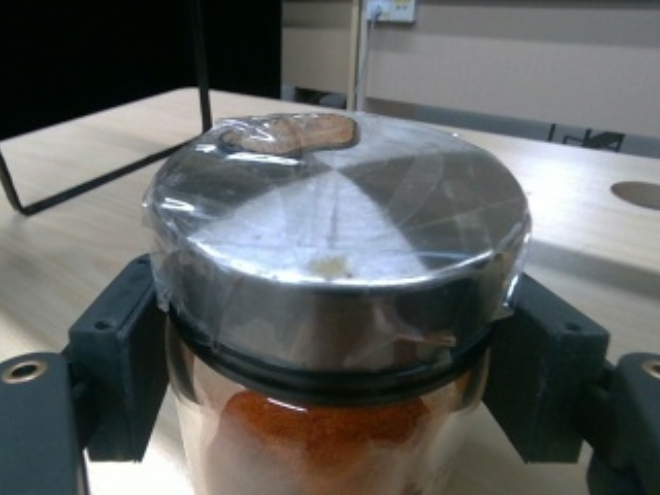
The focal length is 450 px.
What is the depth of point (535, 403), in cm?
7.6
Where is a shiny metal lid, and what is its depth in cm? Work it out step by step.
Position in the image: (341, 221)
Opposite edges: (157, 243), (524, 243)
Span in the image = 524 − 157 = 367 px
True span ≈ 5.5 cm
Distance from the camera = focal length × true span ÷ span in the image = 450 × 5.5 ÷ 367 = 6.7 cm
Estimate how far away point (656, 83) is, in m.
1.253
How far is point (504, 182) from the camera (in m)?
0.079
